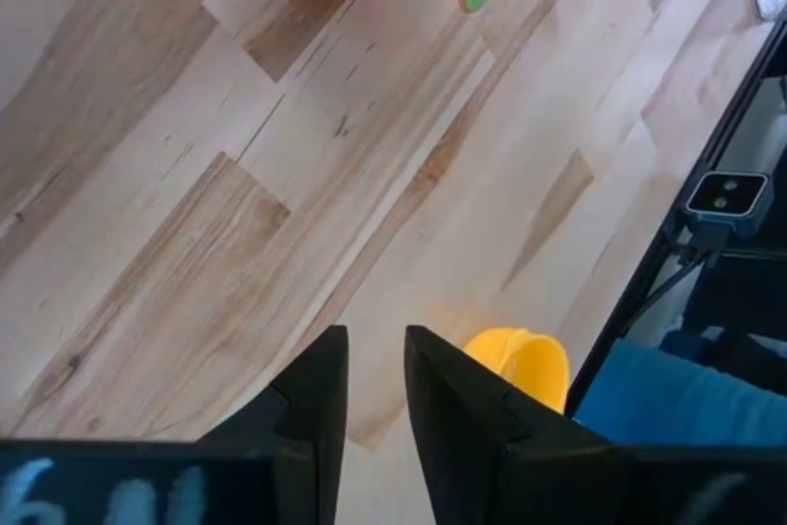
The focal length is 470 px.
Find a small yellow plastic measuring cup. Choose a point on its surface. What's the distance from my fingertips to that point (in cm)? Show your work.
Where the fingertips would meet: at (381, 349), depth ~ 11.0 cm
Small yellow plastic measuring cup: at (525, 356), depth ~ 29.0 cm
Ahead = object depth - fingertip depth = 29.0 - 11.0 = 18.0 cm
Right of the fingertips ~ 10.5 cm
Down from the fingertips ~ 3.6 cm
Total distance = sqrt(ahead**2 + right**2 + down**2) = sqrt(18.0**2 + 10.5**2 + 3.6**2) = 21.1 cm
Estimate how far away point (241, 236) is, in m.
0.219
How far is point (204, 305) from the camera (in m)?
0.216
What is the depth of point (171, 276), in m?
0.206
